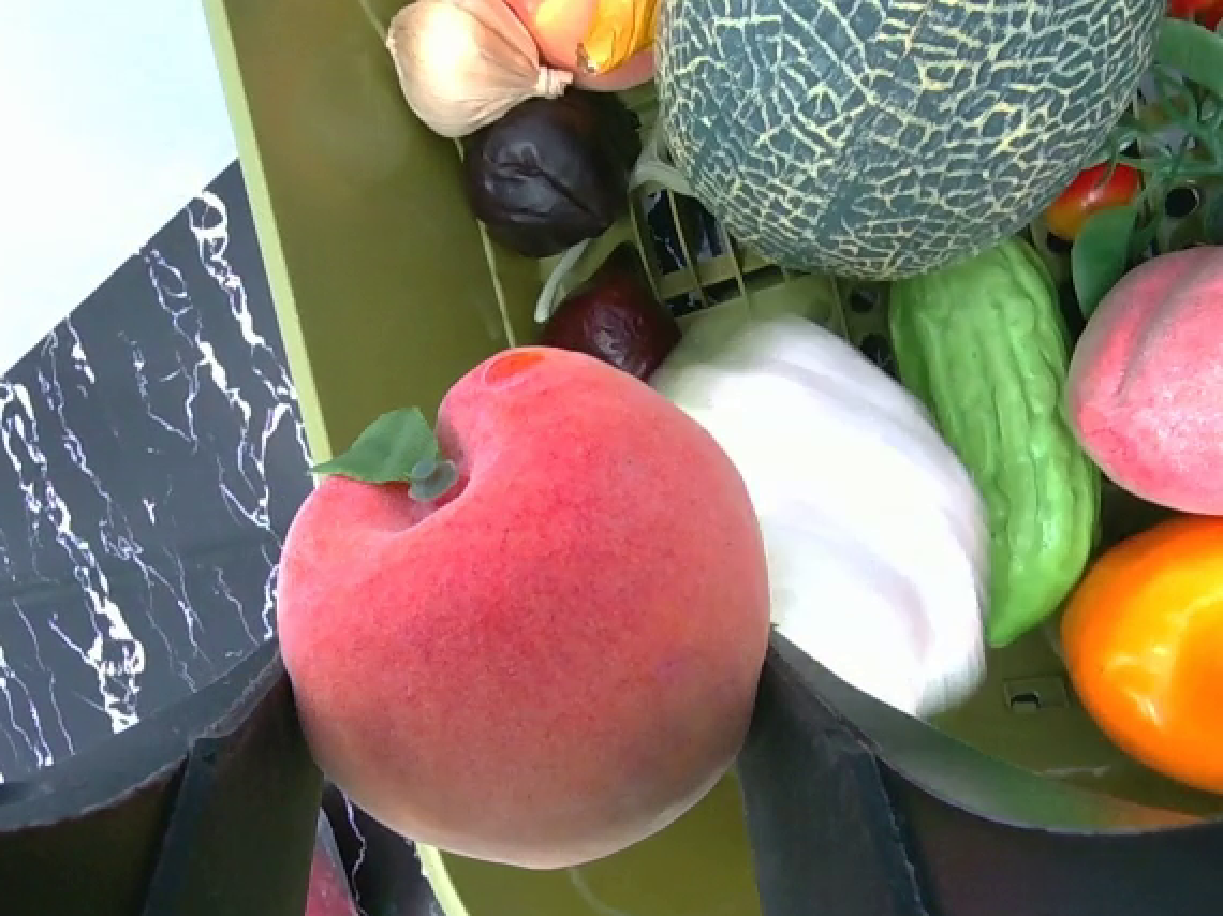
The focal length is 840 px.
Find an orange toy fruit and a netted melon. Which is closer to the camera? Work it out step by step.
Orange toy fruit: at (1144, 616), depth ≈ 23.1 cm
Netted melon: at (863, 138), depth ≈ 16.2 cm
Compare the depths: 16.2 < 23.1
Answer: netted melon
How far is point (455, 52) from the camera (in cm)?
26.0
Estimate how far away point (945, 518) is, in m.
0.228
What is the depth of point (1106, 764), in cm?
27.9
